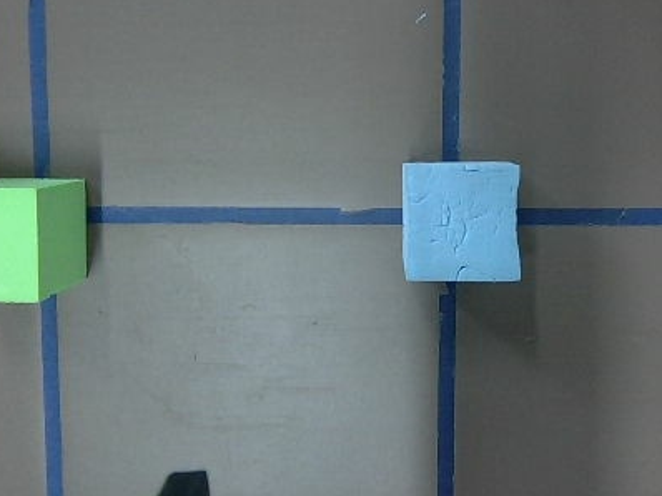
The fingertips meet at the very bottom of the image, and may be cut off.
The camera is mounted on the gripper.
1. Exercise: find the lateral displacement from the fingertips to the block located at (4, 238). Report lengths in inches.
8.3 in to the left, more or less.
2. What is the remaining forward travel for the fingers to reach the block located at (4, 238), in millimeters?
About 242 mm.
